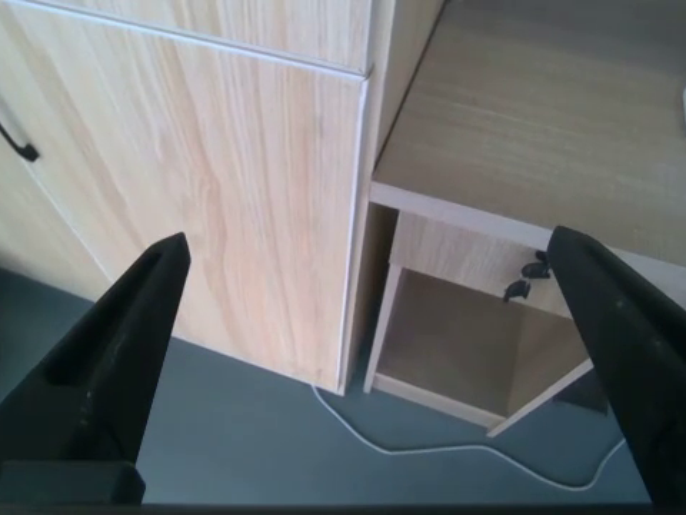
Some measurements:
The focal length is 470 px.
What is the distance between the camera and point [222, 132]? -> About 15.9 inches.
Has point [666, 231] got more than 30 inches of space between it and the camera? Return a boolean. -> False
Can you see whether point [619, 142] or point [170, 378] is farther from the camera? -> It would be point [170, 378].
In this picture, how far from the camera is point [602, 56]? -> Estimated at 20.7 inches.
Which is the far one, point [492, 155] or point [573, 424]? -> point [573, 424]
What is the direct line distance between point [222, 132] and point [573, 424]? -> It's about 37.9 inches.
